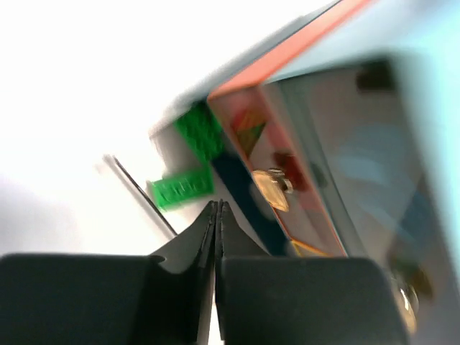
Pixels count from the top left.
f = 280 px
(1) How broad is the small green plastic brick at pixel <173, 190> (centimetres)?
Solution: about 2.7 centimeters
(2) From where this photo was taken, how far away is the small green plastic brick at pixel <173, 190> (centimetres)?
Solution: about 28.3 centimeters
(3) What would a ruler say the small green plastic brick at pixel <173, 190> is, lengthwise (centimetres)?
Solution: about 6.3 centimeters
